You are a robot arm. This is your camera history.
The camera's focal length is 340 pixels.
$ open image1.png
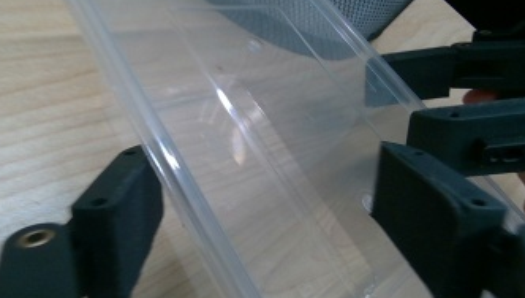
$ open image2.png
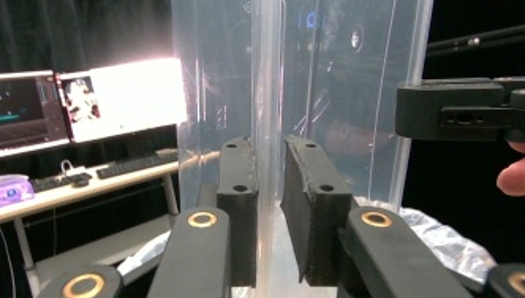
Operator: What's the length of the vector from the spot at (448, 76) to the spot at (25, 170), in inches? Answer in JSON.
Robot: {"estimate_in": 71.3}
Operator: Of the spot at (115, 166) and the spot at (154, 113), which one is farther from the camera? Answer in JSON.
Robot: {"estimate": "spot at (154, 113)"}
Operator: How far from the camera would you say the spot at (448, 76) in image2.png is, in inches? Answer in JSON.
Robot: {"estimate_in": 42.4}
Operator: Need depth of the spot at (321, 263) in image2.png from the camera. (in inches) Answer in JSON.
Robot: {"estimate_in": 3.2}
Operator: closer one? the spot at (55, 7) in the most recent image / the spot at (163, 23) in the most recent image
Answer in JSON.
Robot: {"estimate": "spot at (55, 7) in the most recent image"}
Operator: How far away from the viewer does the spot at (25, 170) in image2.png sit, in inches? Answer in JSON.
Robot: {"estimate_in": 62.1}
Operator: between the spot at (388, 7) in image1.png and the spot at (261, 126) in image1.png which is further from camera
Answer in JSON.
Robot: {"estimate": "spot at (388, 7) in image1.png"}
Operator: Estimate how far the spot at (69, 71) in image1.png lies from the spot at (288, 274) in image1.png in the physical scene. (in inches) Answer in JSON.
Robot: {"estimate_in": 5.5}
